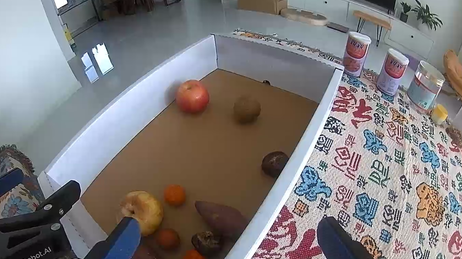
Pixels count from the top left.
The breadth of the brown kiwi-like fruit near column 247, row 108 is about 5.0 cm.
The brown kiwi-like fruit near column 247, row 108 sits 36.1 cm from the camera.
The camera is separated from the dark wrinkled fruit near column 206, row 243 by 23.8 cm.
The dark wrinkled fruit near column 206, row 243 and the patterned cloth near column 394, row 196 sit about 32.4 cm from each other.
The actual distance between the brown kiwi-like fruit near column 247, row 108 and the red apple near column 191, row 96 is close to 10.6 cm.
Weighing the yellow apple near column 141, row 211 against the red apple near column 191, row 96 for camera distance, the nearer is the yellow apple.
